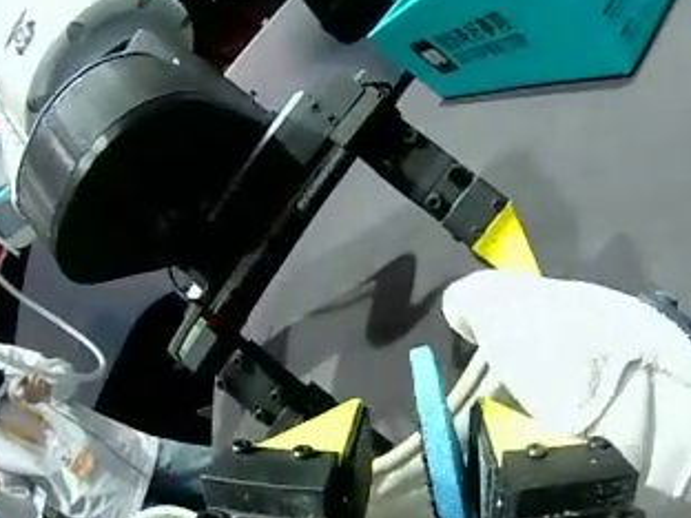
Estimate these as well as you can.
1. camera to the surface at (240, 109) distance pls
14.7 cm.
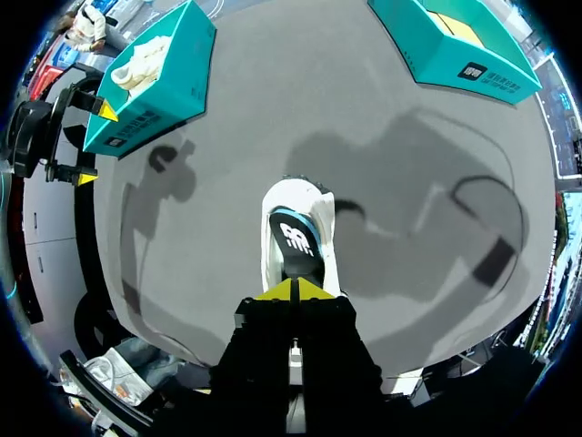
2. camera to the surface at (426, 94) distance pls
24.3 cm.
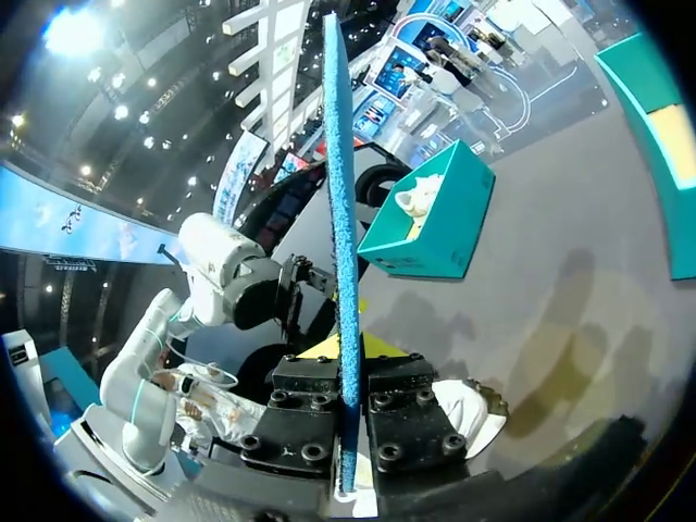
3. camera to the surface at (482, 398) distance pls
19.5 cm.
